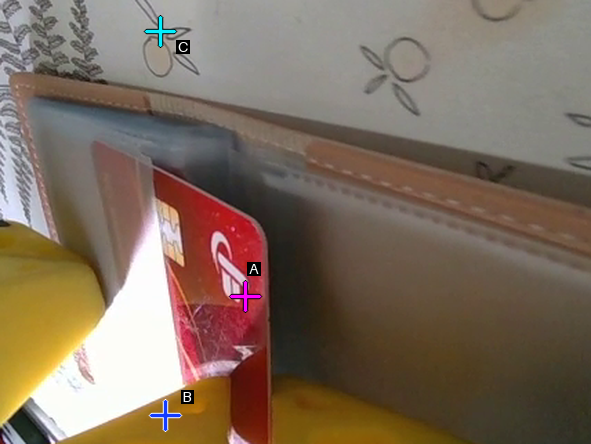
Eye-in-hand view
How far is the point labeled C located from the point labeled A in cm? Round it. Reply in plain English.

My estimate is 5 cm.

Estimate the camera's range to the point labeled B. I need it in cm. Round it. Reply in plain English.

8 cm from the camera.

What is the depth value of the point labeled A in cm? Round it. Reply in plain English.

Its depth is about 8 cm.

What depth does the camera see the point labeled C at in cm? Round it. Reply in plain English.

The depth is 10 cm.

